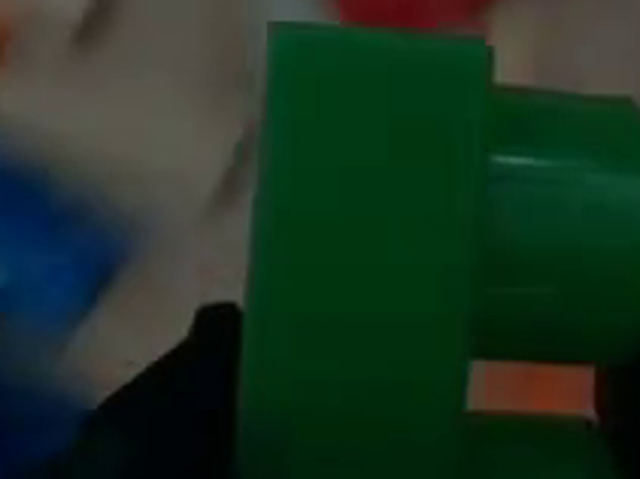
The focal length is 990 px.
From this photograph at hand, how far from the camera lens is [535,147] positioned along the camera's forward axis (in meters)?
0.089

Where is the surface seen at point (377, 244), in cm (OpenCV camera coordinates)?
(0.5, 0.0, 8.5)

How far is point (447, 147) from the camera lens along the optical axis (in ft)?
0.277

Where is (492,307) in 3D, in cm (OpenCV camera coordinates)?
(1.6, 0.6, 9.0)

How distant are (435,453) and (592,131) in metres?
0.033

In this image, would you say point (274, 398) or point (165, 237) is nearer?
point (274, 398)

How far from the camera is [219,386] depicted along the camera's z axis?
0.086 metres

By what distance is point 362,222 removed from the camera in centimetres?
8.5

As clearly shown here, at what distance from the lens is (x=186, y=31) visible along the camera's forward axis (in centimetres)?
28.0

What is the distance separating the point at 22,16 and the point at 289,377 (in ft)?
0.710

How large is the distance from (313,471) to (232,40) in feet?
0.685

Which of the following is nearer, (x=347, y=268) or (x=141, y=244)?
(x=347, y=268)

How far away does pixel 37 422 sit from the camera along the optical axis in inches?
11.16

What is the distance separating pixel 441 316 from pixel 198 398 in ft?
0.071

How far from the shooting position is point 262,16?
0.907ft

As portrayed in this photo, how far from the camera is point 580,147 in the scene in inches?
3.54

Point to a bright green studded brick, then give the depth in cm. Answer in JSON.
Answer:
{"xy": [414, 389], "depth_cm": 8.6}
